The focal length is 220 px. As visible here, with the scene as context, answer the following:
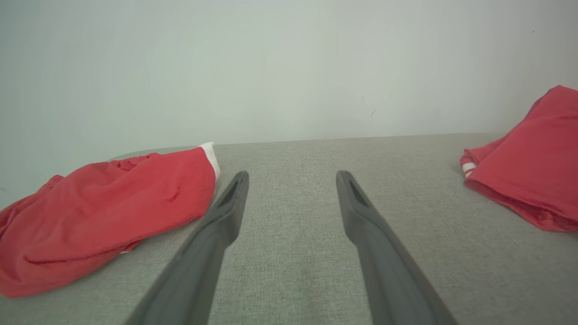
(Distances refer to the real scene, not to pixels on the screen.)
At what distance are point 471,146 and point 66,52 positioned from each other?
810 millimetres

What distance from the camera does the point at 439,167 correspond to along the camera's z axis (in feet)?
0.97

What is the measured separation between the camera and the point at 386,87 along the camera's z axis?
521 mm

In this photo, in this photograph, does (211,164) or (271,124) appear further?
(271,124)

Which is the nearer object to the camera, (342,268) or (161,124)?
(342,268)

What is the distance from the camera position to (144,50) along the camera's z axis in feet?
1.46

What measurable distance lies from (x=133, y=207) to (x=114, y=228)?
0.02 m

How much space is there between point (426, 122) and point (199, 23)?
1.929 ft

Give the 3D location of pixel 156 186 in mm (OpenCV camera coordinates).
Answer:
(-137, 15, 221)

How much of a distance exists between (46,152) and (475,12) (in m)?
1.08

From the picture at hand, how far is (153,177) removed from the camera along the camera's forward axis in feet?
0.76

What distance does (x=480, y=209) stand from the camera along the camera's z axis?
0.23 metres

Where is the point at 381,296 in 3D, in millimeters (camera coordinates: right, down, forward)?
(27, 37, 64)

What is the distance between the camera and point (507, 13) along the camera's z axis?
0.45 metres

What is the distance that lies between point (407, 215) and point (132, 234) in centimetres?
25.9

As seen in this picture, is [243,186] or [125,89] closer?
[243,186]

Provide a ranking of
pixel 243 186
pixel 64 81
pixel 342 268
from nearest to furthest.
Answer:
pixel 243 186 → pixel 342 268 → pixel 64 81

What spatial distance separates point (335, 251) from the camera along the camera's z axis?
0.623 ft

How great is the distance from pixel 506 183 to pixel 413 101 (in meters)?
0.37

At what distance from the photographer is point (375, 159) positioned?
12.52 inches

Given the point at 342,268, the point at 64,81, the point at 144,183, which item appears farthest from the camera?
the point at 64,81

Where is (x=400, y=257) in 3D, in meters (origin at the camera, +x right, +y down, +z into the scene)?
(0.034, 0.026, 0.066)

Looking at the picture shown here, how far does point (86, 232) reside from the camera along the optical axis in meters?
0.18
